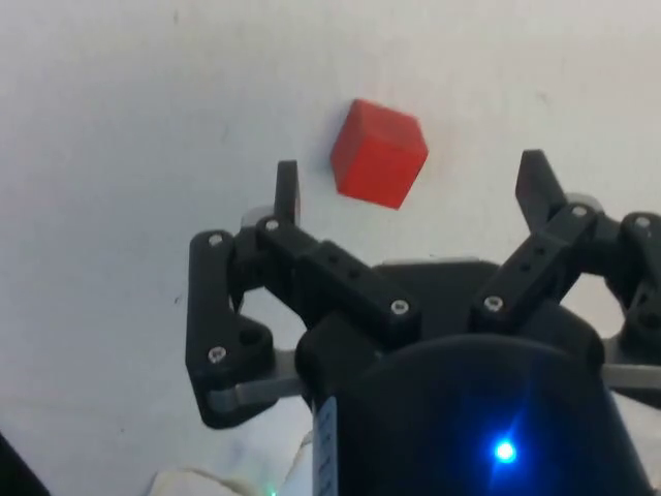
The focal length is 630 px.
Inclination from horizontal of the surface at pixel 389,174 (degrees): 4 degrees
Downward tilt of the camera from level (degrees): 49 degrees
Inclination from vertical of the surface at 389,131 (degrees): 0 degrees
